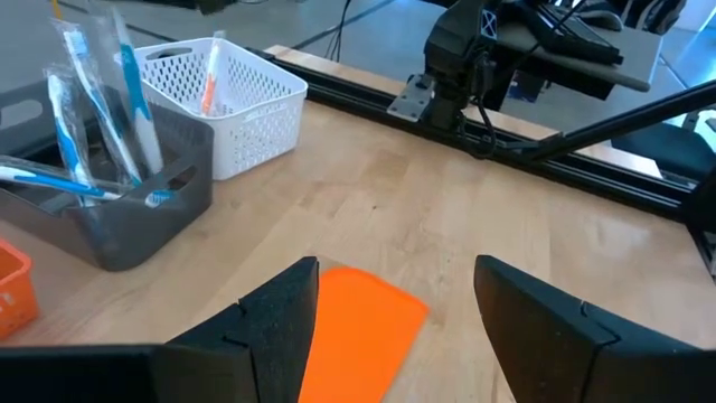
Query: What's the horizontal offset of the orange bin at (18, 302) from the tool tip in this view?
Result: 24.1 centimetres left, roughly.
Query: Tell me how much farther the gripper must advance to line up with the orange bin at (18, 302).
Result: 10.8 centimetres along the approach axis.
